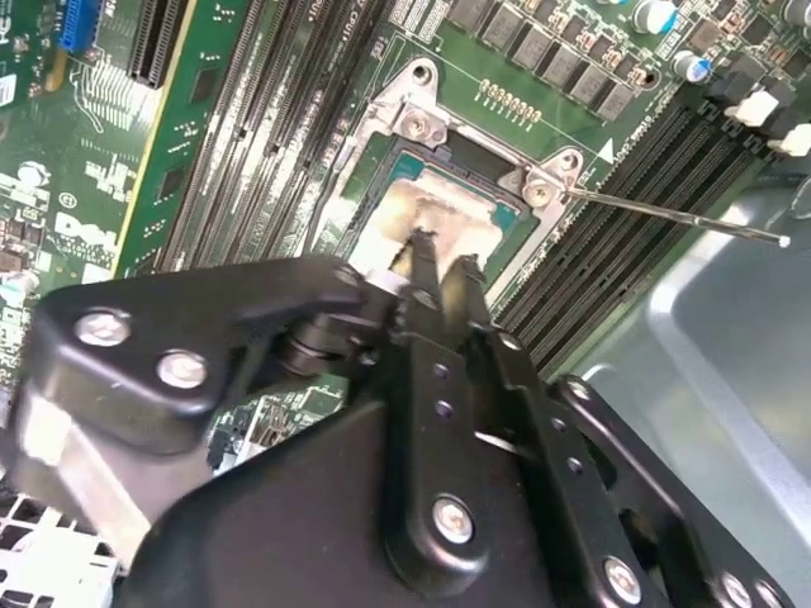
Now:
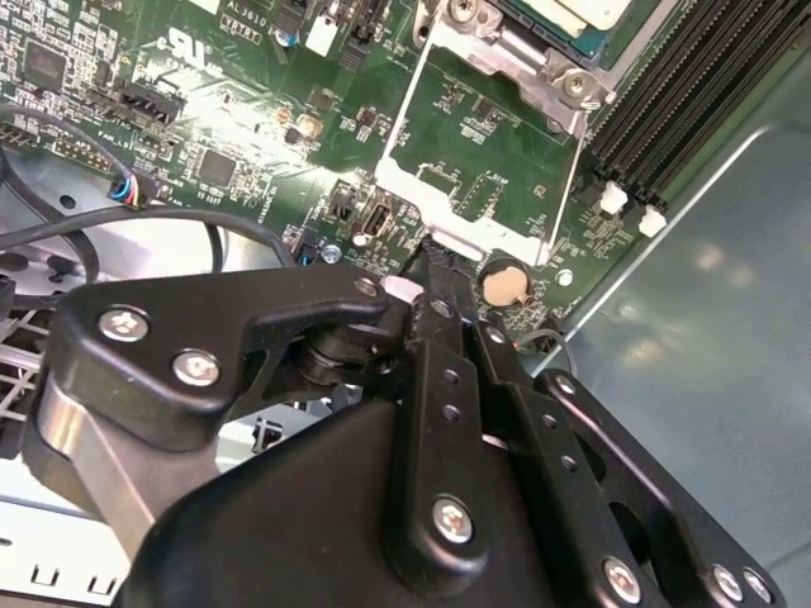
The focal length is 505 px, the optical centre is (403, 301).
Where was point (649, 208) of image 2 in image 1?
hidden
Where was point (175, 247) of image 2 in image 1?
hidden
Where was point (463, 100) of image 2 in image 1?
hidden
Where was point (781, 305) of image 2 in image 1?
hidden
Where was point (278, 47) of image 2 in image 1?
hidden
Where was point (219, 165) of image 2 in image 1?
hidden
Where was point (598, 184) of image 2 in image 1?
hidden
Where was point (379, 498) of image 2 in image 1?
on the gripper
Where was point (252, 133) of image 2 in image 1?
hidden
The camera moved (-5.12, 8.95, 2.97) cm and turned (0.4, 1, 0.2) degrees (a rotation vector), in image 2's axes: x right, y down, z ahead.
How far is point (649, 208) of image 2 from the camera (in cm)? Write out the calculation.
In image 1: hidden, so can't triangulate
Depth ~ 18.8 cm
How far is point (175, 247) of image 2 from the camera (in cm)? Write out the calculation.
In image 1: hidden, so can't triangulate
Depth ~ 21.2 cm
